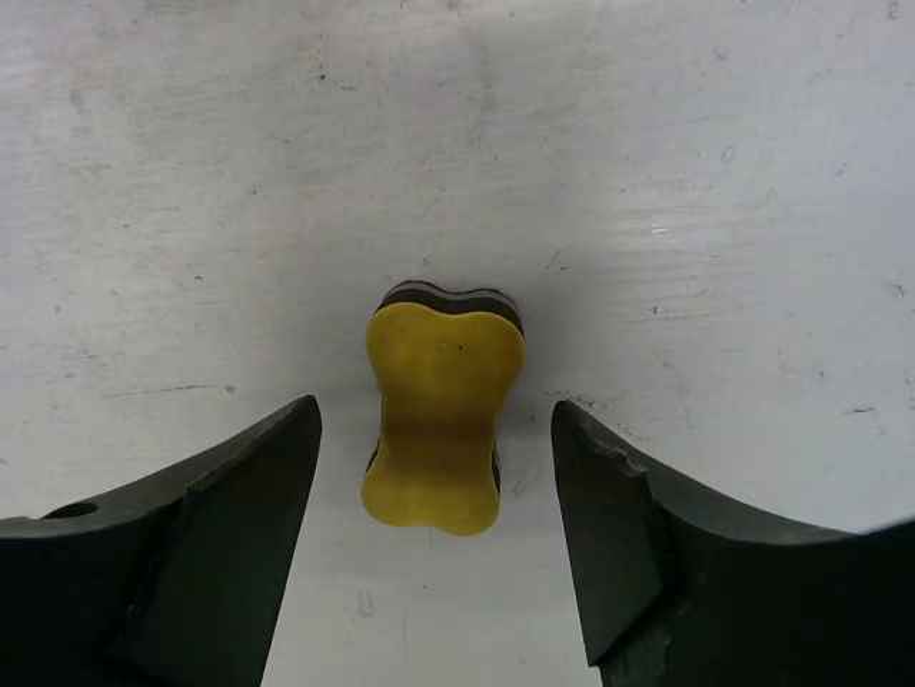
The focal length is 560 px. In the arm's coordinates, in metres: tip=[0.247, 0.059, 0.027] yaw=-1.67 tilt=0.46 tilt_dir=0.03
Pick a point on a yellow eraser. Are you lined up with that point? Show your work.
Yellow eraser: pixel (446, 351)
Where the gripper would land: (434, 414)
Gap right in the picture ≈ 0.004 m
Gap up in the picture ≈ 0.020 m
Picture right, in the arm's axes = (cos(yaw), sin(yaw)) = (cos(-1.67), sin(-1.67)) = (-0.099, -0.995)
Picture up, in the arm's axes = (-sin(yaw), cos(yaw)) = (0.995, -0.099)
Move = gap right × picture right + gap up × picture up = 0.004 × (-0.099, -0.995) + 0.020 × (0.995, -0.099) = (0.020, -0.006) m
New position = tip + move = (0.247, 0.059) + (0.020, -0.006) = (0.267, 0.053) m
Length of the move = √(0.020² + (-0.006)²) = 0.021 m
Lined up (within 0.02 m)? 0.021 ≥ 0.02, so no
